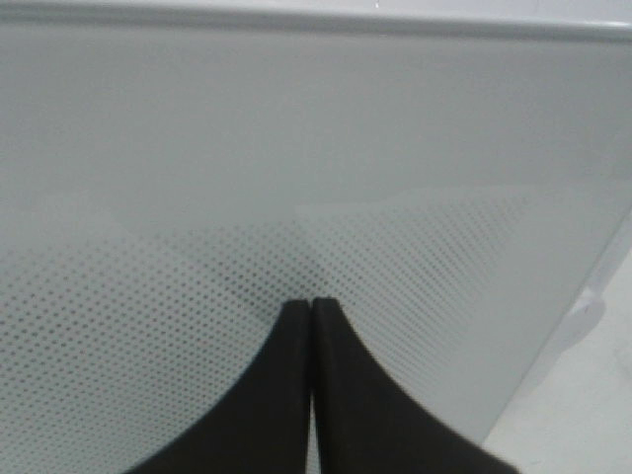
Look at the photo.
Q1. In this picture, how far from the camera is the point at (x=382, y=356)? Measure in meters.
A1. 0.157 m

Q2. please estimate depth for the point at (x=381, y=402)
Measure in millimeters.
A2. 75 mm

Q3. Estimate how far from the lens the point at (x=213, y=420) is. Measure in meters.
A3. 0.071 m

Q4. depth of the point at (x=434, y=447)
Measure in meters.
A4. 0.062 m

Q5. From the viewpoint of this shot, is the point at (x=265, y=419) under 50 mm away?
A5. no

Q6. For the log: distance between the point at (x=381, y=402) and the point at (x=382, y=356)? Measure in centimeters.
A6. 8.4 cm

